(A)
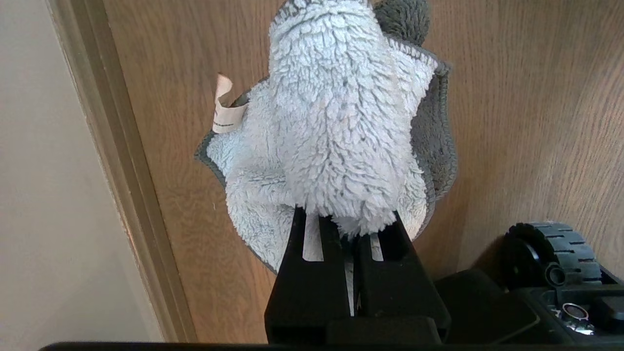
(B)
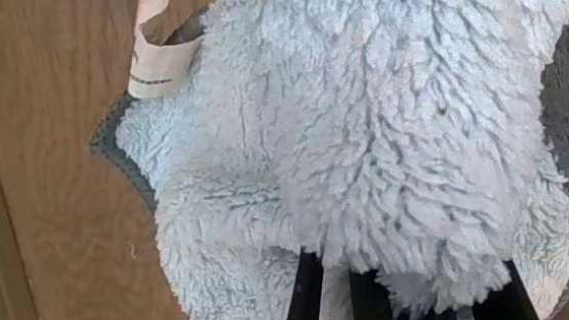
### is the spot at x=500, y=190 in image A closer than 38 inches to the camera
yes

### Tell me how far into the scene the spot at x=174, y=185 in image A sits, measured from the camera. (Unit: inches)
It's roughly 18.6 inches from the lens.

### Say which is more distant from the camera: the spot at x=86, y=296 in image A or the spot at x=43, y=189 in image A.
The spot at x=86, y=296 in image A, it's more distant.

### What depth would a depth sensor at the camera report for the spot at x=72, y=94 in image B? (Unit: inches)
About 18.0 inches from the camera.

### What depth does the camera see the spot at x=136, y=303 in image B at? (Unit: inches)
20.0 inches from the camera.

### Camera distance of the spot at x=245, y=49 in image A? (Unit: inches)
I'd say 15.7 inches.

